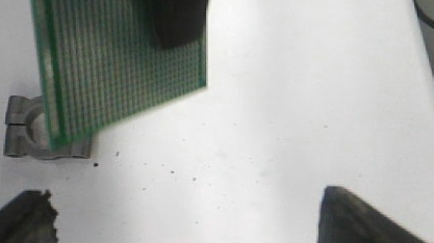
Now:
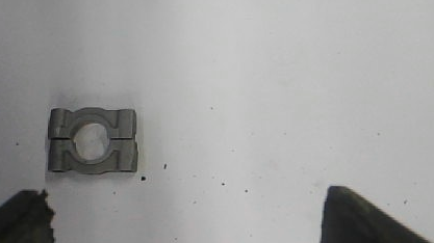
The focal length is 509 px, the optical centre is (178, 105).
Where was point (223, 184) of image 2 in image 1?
[172, 172]
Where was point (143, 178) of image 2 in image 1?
[95, 164]
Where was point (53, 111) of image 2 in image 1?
[11, 98]
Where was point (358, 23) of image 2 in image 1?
[312, 18]
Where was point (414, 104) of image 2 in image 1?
[363, 97]
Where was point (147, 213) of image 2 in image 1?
[97, 198]
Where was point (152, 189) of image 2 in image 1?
[104, 175]
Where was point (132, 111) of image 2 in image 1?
hidden
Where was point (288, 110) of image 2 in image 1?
[240, 101]
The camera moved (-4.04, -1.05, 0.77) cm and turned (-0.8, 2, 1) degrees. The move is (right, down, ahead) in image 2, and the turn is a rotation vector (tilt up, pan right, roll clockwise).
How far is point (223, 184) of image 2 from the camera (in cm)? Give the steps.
In image 1: (172, 172)
Lens distortion: small
Corrected for the turn = (172, 172) rotated by (0.8, -2, -1) degrees = (155, 165)
Parallax in x = 155 - 223 = -68 px
Pixels from centre = 155 - 178 = -23 px
Depth = (focal length * move right - pixels from centre * move ahead) / parallax = (509 * (-4.04) - (-23) * 0.77) / (-68) = (-2056.36 - (-17.71)) / (-68) = -2038.65 / (-68) = 30.0 cm
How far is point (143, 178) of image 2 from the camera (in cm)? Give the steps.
In image 1: (95, 164)
Lens distortion: small
Corrected for the turn = (95, 164) rotated by (0.8, -2, -1) degrees = (78, 159)
Parallax in x = 78 - 143 = -65 px
Pixels from centre = 78 - 178 = -100 px
Depth = (focal length * move right - pixels from centre * move ahead) / parallax = (509 * (-4.04) - (-100) * 0.77) / (-65) = (-2056.36 - (-77)) / (-65) = -1979.36 / (-65) = 30.5 cm
